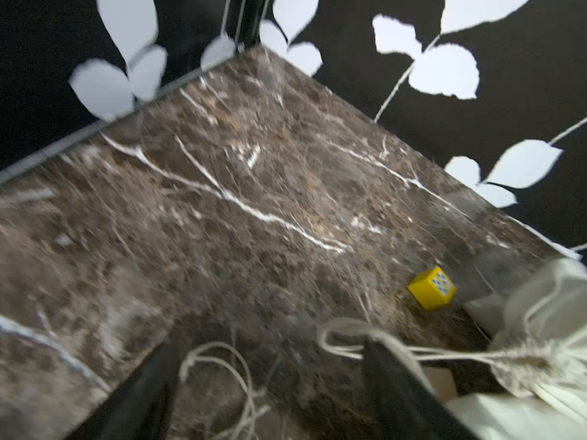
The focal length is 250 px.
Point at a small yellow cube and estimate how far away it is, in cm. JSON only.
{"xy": [433, 288], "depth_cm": 26.0}
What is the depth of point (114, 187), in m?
0.229
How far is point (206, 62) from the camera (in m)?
0.443
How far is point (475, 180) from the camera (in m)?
0.475
